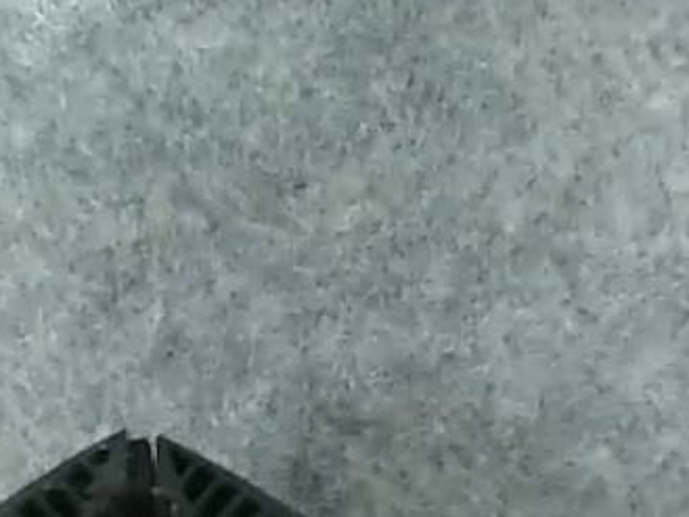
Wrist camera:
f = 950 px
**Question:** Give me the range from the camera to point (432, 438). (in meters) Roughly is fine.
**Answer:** 0.15

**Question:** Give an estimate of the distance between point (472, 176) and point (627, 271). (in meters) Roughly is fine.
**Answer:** 0.03

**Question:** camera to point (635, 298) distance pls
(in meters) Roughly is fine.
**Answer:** 0.16

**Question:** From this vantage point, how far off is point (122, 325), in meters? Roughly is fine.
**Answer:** 0.14

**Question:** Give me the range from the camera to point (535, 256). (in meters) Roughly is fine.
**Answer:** 0.16

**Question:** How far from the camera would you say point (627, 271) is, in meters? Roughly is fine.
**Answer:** 0.16

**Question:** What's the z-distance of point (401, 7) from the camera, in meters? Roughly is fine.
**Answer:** 0.16

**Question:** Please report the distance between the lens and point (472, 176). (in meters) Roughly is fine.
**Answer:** 0.16

